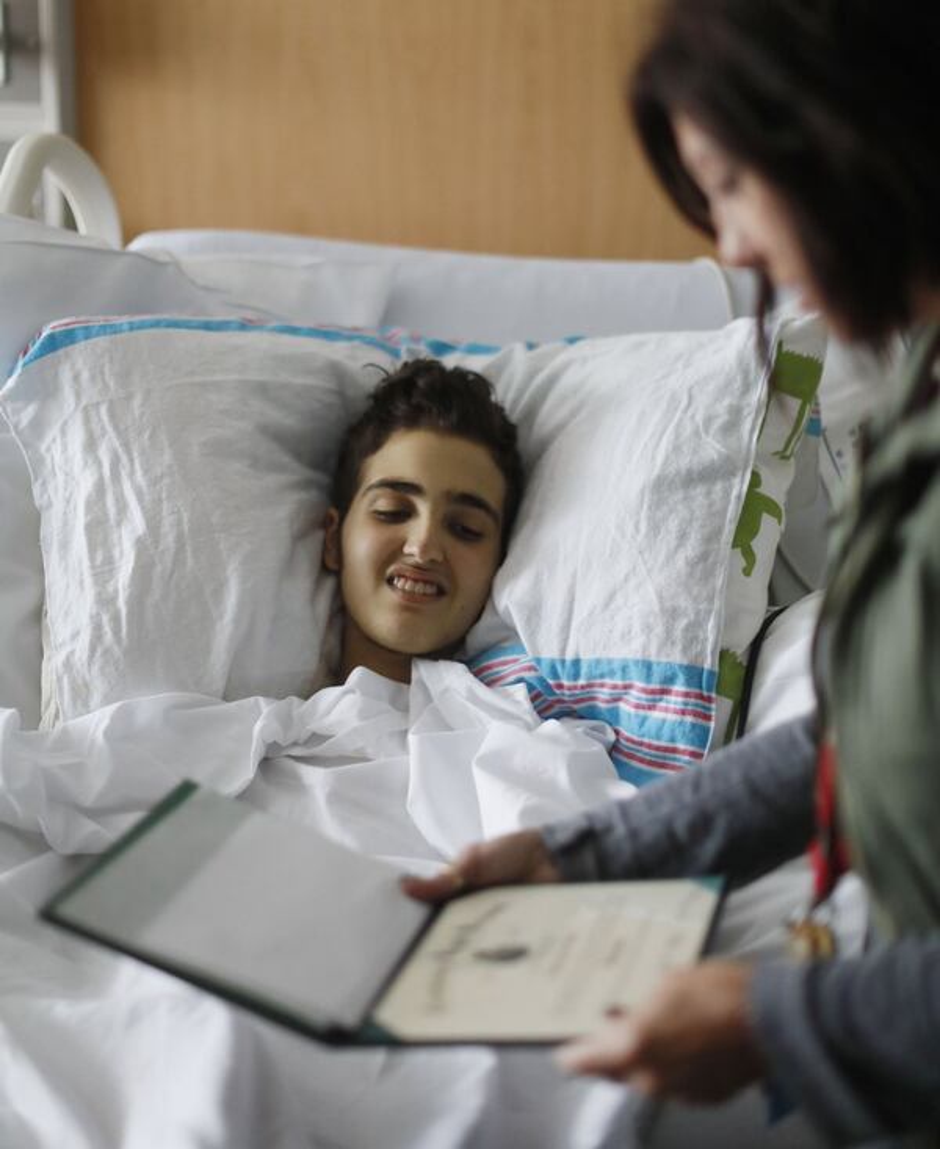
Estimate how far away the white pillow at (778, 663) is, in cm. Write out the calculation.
Endpoints: (817, 593), (746, 734)
Actual size ≈ 15.0 cm
Apparent size = sqrt((817 - 746)^2 + (734 - 593)^2) = 158 px
Focal length ≈ 1290 px
Distance from the camera = focal length * actual size / apparent size = 1290 * 15.0 / 158 = 122.5 cm
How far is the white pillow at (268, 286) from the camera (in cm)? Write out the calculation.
Endpoints: (151, 255), (384, 271)
Actual size ≈ 32.0 cm
Apparent size = sqrt((384 - 151)^2 + (271 - 255)^2) = 234 px
Distance from the camera = focal length * actual size / apparent size = 1290 * 32.0 / 234 = 176.4 cm
